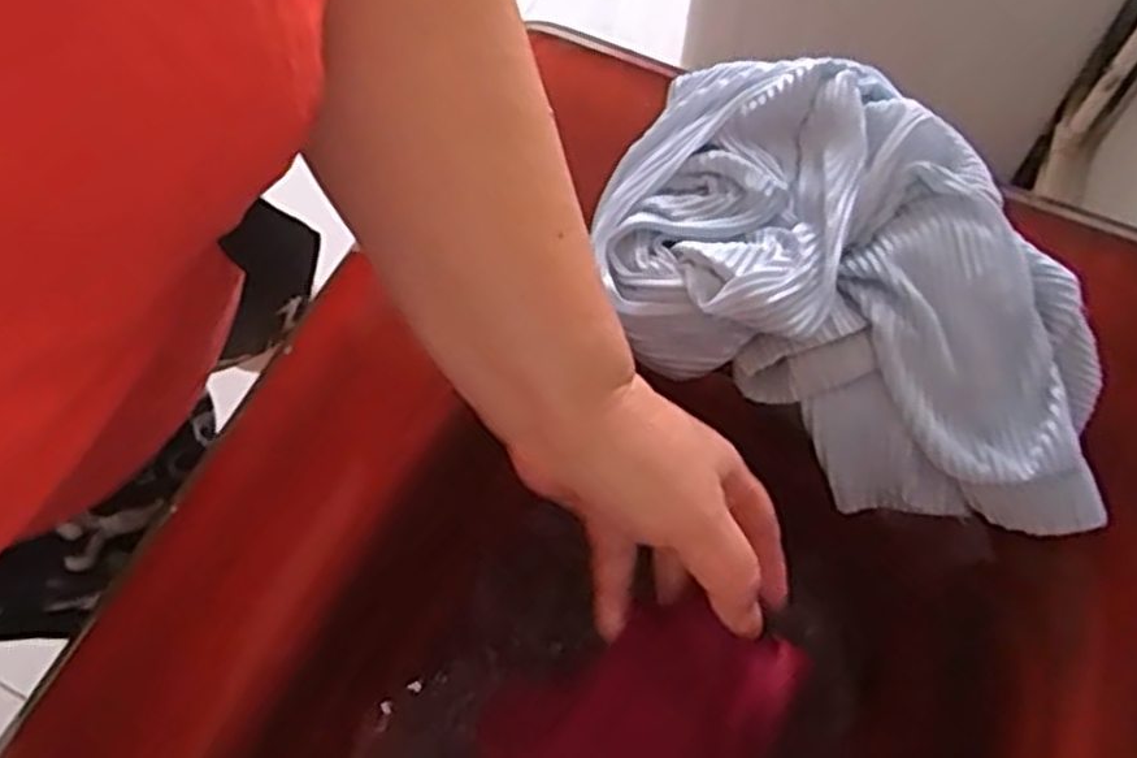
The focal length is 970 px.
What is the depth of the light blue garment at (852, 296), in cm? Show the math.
Edges: (619, 163), (1107, 522)
Real size ≈ 31.6 cm
Size in pixels = sqrt((1107 - 619)^2 + (522 - 163)^2) = 606 px
Depth = focal length * real size / size in pixels = 970 * 31.6 / 606 = 50.6 cm
